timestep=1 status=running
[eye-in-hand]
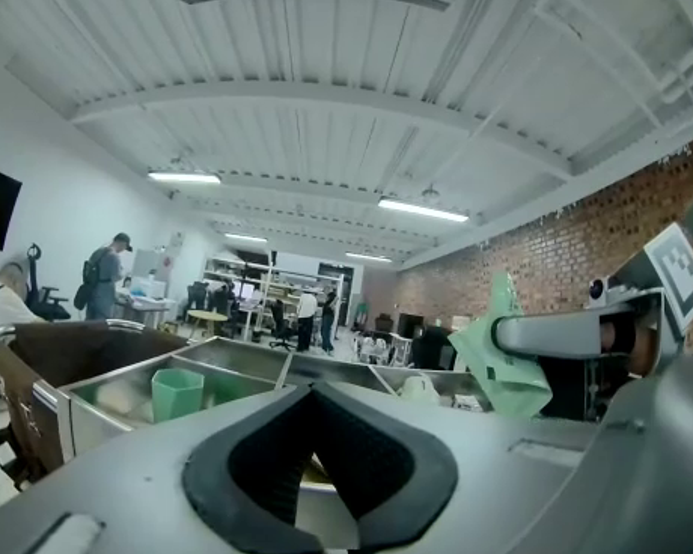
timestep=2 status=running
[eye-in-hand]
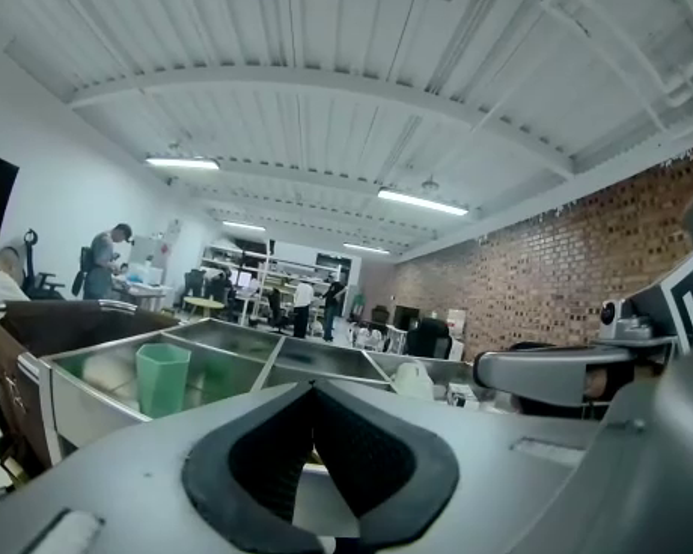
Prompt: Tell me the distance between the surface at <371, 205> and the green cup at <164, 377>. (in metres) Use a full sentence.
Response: The direct distance between the surface at <371, 205> and the green cup at <164, 377> works out to 3.95 m.

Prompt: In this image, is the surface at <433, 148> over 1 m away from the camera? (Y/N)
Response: Y

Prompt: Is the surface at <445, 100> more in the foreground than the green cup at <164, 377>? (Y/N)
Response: N

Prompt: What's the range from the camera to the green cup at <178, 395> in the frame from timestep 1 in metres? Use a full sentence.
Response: From the lens, the green cup at <178, 395> in the frame from timestep 1 is about 0.21 m away.

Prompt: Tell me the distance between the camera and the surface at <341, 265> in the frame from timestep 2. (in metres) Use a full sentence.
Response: The surface at <341, 265> in the frame from timestep 2 is at a depth of 4.66 m.

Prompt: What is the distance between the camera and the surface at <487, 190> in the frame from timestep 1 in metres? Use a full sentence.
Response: The distance between the lens and the surface at <487, 190> in the frame from timestep 1 is 2.69 m.

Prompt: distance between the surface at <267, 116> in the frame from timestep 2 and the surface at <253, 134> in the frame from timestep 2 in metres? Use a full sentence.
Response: The 3D distance between the surface at <267, 116> in the frame from timestep 2 and the surface at <253, 134> in the frame from timestep 2 comes to 0.43 m.

